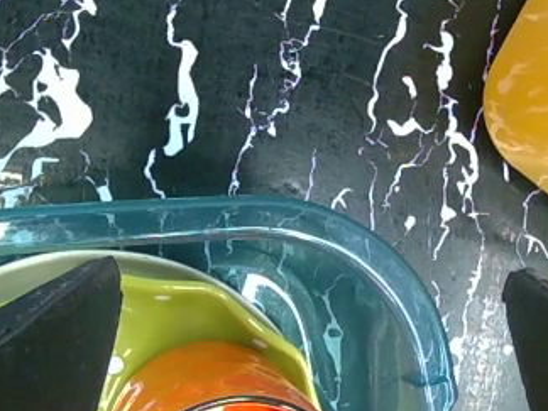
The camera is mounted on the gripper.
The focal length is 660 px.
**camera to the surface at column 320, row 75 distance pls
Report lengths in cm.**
roughly 31.5 cm

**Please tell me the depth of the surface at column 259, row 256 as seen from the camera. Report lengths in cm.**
roughly 31.6 cm

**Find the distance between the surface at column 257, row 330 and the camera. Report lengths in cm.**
roughly 28.8 cm

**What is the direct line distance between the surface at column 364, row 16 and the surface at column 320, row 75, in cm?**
roughly 3.7 cm

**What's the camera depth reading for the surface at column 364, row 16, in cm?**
roughly 31.7 cm

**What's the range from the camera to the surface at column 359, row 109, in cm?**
roughly 32.0 cm

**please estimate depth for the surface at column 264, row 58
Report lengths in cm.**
roughly 31.0 cm

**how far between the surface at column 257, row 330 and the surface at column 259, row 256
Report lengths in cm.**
roughly 4.1 cm

